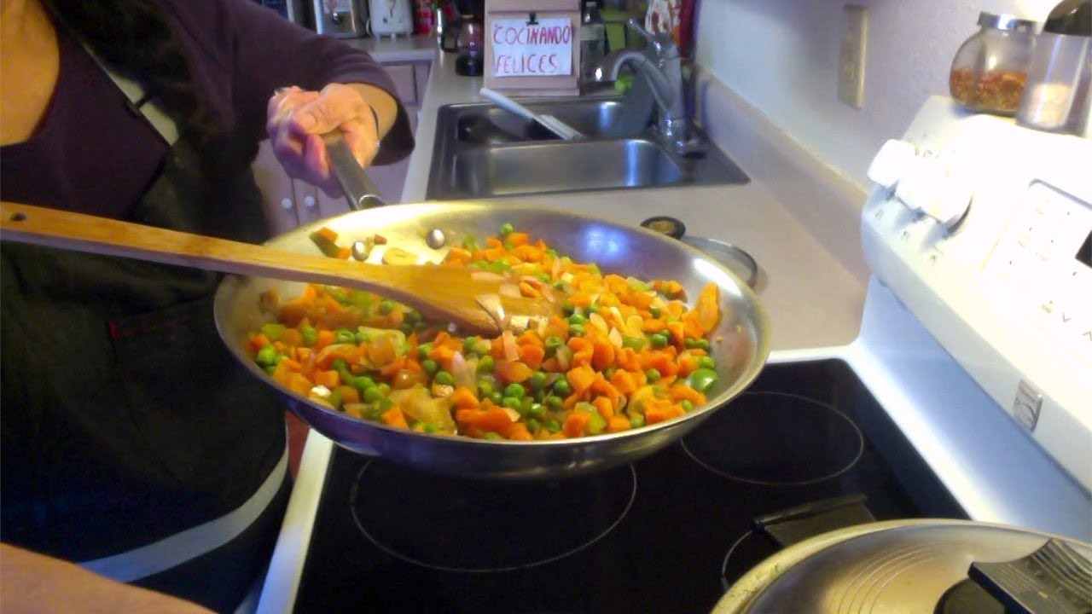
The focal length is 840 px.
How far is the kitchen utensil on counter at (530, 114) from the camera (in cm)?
198.4
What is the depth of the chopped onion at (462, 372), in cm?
75.6
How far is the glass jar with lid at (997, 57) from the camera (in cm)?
75.9
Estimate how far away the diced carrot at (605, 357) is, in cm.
78.7
